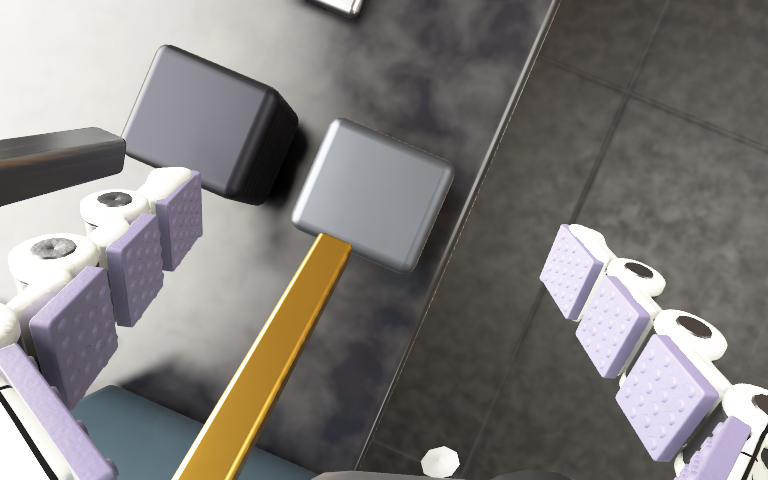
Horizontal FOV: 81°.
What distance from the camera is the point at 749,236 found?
1265 millimetres

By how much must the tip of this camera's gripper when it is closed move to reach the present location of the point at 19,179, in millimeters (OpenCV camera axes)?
(-157, -22, 45)

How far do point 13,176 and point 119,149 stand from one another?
6.2 cm

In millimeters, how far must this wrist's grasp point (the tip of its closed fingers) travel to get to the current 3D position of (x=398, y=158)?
180

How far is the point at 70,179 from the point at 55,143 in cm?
1.8

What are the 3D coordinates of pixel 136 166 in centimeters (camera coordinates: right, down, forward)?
(-22.5, -6.7, 41.0)

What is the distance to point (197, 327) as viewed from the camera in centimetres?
40.7

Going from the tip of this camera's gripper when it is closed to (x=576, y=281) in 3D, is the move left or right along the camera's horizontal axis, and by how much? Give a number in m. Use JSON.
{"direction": "right", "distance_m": 0.059}

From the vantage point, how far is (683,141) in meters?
1.272

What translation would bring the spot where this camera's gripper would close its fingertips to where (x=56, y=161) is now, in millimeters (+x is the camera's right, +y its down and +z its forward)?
(-152, -32, 60)

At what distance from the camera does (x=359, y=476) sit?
2.4 centimetres

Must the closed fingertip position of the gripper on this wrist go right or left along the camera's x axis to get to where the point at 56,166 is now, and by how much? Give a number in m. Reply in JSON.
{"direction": "left", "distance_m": 0.153}

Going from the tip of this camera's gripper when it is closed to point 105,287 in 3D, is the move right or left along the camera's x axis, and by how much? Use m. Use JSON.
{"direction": "left", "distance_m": 0.056}

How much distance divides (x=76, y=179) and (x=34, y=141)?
0.024m

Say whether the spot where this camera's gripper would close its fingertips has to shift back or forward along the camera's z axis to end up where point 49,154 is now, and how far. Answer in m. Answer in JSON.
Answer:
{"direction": "forward", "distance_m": 0.056}

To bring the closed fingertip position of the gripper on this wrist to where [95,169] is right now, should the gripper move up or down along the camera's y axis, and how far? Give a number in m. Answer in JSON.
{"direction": "up", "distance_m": 0.033}

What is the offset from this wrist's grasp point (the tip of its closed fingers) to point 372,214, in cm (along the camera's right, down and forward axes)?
(-0.8, -1.4, 17.2)

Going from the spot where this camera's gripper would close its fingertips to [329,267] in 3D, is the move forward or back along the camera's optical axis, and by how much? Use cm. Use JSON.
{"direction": "forward", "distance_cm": 8.1}

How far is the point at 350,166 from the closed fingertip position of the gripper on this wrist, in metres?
0.181

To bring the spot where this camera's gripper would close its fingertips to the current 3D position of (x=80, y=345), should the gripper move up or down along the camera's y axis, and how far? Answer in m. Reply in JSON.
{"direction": "down", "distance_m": 0.024}
